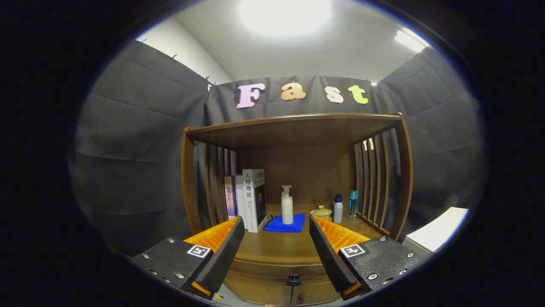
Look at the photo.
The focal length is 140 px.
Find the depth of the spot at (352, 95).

Looks like 109.5 centimetres.

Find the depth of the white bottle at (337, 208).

Looks like 44.7 centimetres.

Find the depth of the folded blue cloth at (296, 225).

Looks like 45.2 centimetres.

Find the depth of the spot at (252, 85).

Looks like 122.2 centimetres.

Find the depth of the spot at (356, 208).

Looks like 46.4 centimetres.

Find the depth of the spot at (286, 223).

Looks like 47.4 centimetres.

